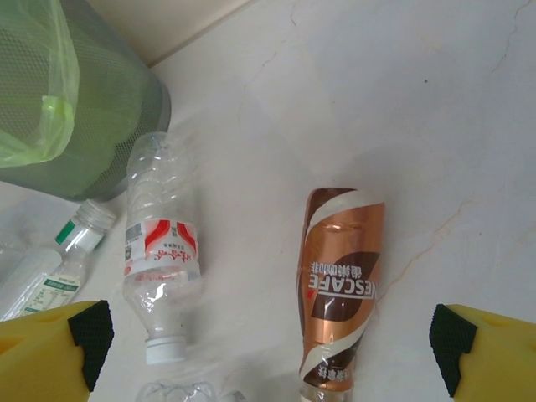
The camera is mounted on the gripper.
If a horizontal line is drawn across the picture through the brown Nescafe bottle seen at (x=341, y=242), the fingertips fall below it.
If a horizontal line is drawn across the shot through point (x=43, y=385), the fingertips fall above it.
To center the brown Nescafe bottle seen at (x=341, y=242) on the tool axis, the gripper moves 0.048 meters right and 0.052 meters down.
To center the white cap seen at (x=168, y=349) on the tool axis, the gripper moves 0.083 meters left and 0.158 meters down.
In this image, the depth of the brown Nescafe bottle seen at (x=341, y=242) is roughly 0.222 meters.
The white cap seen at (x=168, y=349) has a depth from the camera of 0.269 meters.
